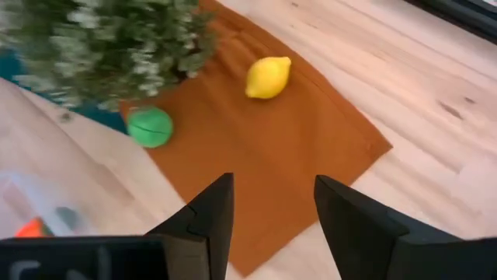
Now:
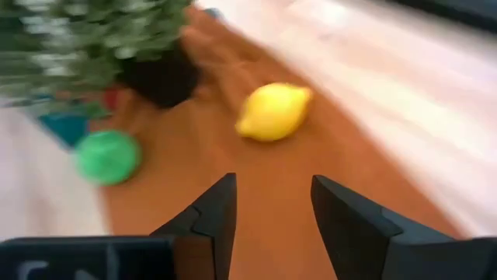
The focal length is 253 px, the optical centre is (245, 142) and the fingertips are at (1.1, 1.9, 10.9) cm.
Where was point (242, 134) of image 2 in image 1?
[249, 97]
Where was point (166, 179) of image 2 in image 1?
[198, 137]
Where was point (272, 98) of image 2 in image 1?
[266, 70]
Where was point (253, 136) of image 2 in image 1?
[256, 98]
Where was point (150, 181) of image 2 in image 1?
[186, 140]
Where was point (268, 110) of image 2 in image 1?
[265, 78]
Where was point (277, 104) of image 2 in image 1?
[271, 75]
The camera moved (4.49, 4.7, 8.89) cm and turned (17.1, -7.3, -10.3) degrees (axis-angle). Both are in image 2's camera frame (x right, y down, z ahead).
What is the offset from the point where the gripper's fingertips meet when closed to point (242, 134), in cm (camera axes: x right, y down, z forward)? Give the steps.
In image 1: (249, 97)
Lens distortion: small
With the camera's turn undone = (249, 97) rotated by (-17.1, 7.3, 10.3) degrees = (283, 177)
Shift in y = 177 − 134 = 43 px
Pixels from centre = 177 − 142 = 35 px
Depth = (focal length × move down − pixels from centre × move ahead) ÷ shift = (253 × 4.7 − 35 × 8.89) ÷ 43 = (1189.1 − 311.15) ÷ 43 = 877.95 ÷ 43 = 20.4 cm
Right of the camera = (x − centre x) × depth ÷ focal length = (242 − 245) × 20.4 ÷ 253 = -0.2 cm
Down from the camera = (y − centre y) × depth ÷ focal length = (134 − 142) × 20.4 ÷ 253 = -0.6 cm
From the fingertips = (right, down, depth) − fingertips = (-0.2, -0.6, 20.4) − (1.1, 1.9, 10.9) = (-1.3, -2.5, 9.5) cm
Is that point where the fingertips would close? no
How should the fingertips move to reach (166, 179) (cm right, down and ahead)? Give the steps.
In image 1: (198, 137)
Lens distortion: small
With the camera's turn undone = (198, 137) rotated by (-17.1, 7.3, 10.3) degrees = (225, 208)
Shift in x = 225 − 166 = 59 px
Pixels from centre = 225 − 245 = -20 px
Depth = (focal length × move right − pixels from centre × move ahead) ÷ shift = (253 × 4.49 − (-20) × 8.89) ÷ 59 = (1135.97 − (-177.8)) ÷ 59 = 1313.77 ÷ 59 = 22.3 cm
Right of the camera = (x − centre x) × depth ÷ focal length = (166 − 245) × 22.3 ÷ 253 = -7.0 cm
Down from the camera = (y − centre y) × depth ÷ focal length = (179 − 142) × 22.3 ÷ 253 = 3.3 cm
From the fingertips = (right, down, depth) − fingertips = (-7.0, 3.3, 22.3) − (1.1, 1.9, 10.9) = (-8.1, 1.4, 11.4) cm
Is that point where the fingertips would close? no
